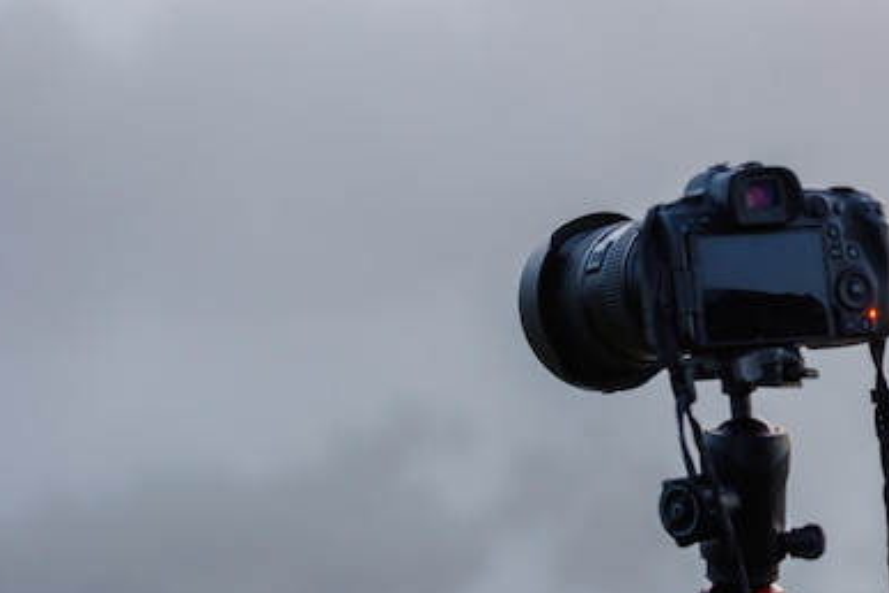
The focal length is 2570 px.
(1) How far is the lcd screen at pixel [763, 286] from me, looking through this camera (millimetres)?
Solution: I'd estimate 1108 millimetres.
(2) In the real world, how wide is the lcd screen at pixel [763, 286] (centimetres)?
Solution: roughly 5.7 centimetres
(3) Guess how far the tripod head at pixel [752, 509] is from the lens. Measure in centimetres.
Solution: Somewhere near 113.7 centimetres.
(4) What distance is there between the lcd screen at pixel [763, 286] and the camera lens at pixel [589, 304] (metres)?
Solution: Straight line: 0.126 metres.
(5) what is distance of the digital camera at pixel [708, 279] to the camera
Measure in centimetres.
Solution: I'd estimate 109.5 centimetres.
